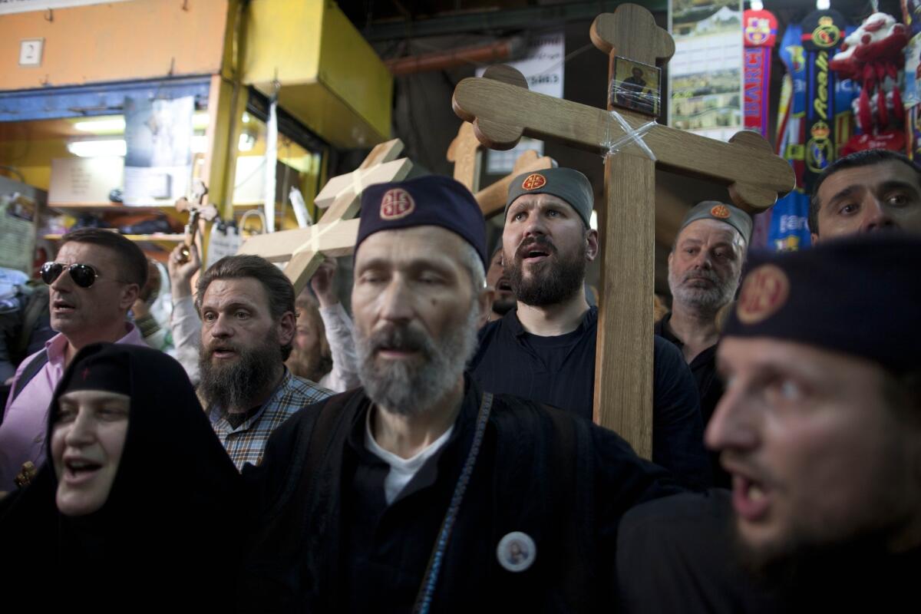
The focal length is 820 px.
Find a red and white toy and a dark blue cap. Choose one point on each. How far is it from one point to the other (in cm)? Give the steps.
Red and white toy: at (875, 79), depth ≈ 261.6 cm
Dark blue cap: at (423, 209), depth ≈ 114.7 cm
Offset in the image plane ≈ 149.8 cm
Depth offset = 261.6 - 114.7 = 146.9 cm
Straight-line distance = √(offset in the image plane² + depth offset²) = √(149.8² + 146.9²) = 209.8 cm
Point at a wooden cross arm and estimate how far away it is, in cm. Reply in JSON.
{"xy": [604, 130], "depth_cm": 134.2}
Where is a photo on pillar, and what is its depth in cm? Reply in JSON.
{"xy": [635, 86], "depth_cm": 136.0}
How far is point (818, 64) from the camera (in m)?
2.748
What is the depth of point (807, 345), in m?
0.852
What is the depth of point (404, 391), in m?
1.108
